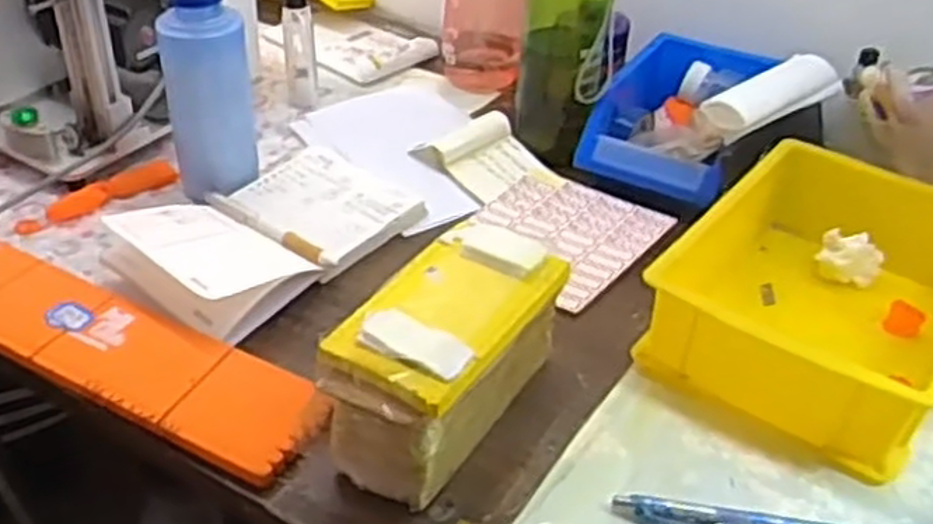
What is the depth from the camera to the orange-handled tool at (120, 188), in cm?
80.1
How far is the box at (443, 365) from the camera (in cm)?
57.1
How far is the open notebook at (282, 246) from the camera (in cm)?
73.7
